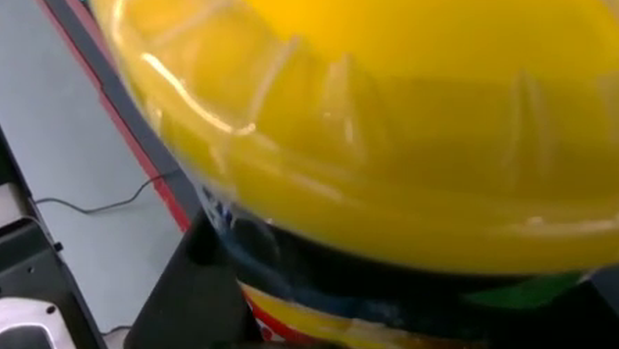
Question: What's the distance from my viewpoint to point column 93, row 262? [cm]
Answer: 123.9cm.

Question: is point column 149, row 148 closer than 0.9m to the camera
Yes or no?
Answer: No.

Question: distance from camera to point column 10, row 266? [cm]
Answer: 44.3cm.

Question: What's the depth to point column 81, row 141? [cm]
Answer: 141.1cm.

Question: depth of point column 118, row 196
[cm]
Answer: 131.4cm.

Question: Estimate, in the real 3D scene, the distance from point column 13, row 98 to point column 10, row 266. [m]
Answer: 1.312m.

